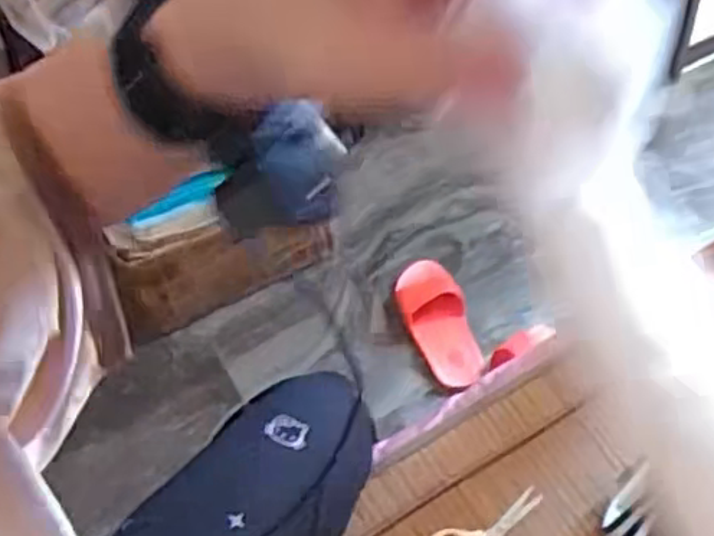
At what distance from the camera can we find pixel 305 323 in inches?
52.01

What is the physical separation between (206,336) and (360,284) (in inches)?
10.35

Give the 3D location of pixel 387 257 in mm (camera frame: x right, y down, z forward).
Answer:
(54, -17, 1409)

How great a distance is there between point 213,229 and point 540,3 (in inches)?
41.97

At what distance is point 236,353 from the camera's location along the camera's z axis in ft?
4.28

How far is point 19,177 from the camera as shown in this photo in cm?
36.1

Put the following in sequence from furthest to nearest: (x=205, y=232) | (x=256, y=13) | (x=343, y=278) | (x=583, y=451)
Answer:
(x=343, y=278) > (x=205, y=232) > (x=583, y=451) > (x=256, y=13)

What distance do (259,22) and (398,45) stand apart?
0.06 m

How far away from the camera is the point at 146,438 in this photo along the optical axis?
3.986ft

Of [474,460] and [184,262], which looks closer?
[474,460]

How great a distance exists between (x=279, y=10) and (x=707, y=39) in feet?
5.05

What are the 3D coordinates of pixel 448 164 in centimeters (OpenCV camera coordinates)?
(16.0, -17.7, 143.5)

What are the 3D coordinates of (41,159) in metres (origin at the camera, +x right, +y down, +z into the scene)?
(-0.130, -0.044, 0.362)

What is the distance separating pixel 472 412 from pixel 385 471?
0.325 feet

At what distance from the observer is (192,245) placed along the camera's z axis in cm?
121.6

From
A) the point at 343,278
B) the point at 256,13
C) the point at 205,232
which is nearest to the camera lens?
the point at 256,13

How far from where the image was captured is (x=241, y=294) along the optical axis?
4.358ft

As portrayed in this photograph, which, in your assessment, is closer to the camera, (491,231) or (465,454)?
(465,454)

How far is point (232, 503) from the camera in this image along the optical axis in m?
0.64

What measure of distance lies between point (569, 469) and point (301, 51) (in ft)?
1.89

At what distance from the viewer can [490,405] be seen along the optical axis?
2.494ft

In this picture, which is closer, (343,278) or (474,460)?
(474,460)

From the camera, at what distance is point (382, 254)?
1418 mm
